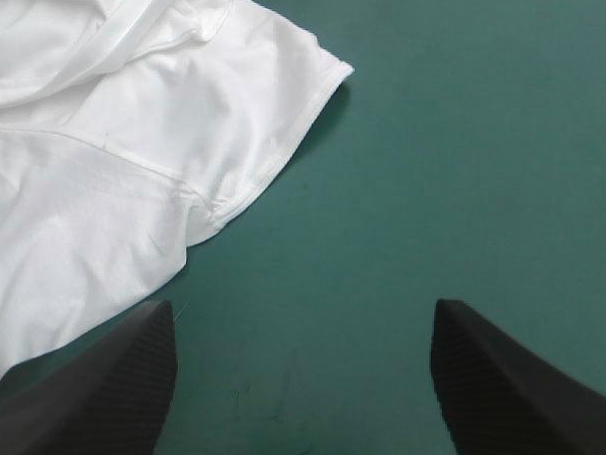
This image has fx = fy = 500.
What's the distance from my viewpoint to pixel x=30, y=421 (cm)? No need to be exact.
7 centimetres
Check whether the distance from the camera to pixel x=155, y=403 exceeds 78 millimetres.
yes
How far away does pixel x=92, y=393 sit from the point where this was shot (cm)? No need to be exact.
8 centimetres
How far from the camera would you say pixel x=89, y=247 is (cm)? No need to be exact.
31 centimetres
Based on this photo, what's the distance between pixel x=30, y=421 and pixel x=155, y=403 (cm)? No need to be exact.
4 centimetres
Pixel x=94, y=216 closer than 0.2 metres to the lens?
no
